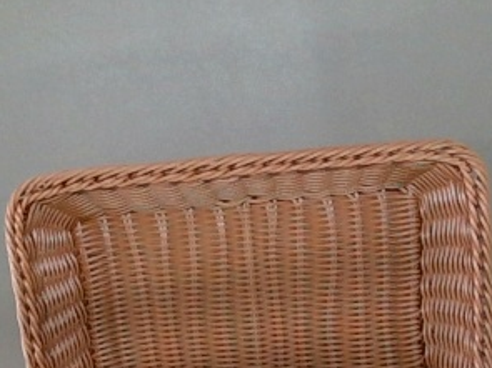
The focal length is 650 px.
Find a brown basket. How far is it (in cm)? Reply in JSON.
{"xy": [237, 317], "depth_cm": 52.5}
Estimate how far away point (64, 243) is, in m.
0.503
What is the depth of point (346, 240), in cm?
51.3
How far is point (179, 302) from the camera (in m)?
0.524
